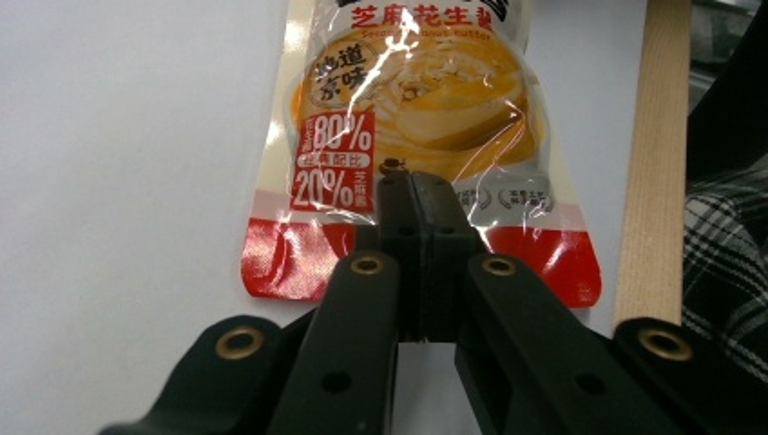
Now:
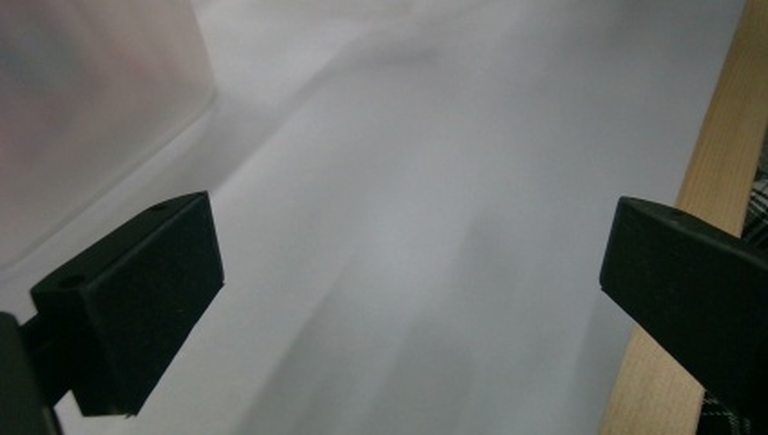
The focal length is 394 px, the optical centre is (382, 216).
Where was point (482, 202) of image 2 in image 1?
hidden
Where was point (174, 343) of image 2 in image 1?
on the gripper
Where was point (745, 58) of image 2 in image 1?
[656, 66]
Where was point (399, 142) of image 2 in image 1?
[186, 285]
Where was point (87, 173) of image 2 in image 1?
out of view
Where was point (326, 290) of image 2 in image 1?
out of view
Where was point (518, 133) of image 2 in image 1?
hidden
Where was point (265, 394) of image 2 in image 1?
out of view
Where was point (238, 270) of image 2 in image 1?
out of view
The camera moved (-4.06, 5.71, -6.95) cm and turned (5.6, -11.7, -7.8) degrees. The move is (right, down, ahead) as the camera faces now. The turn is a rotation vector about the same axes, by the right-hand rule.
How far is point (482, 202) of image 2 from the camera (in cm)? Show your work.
Match in image 1: hidden, so can't triangulate
Estimated depth: about 16.2 cm
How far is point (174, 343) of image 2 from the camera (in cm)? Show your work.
Match in image 1: it moves with the camera, so can't triangulate
Estimated depth: about 7.2 cm
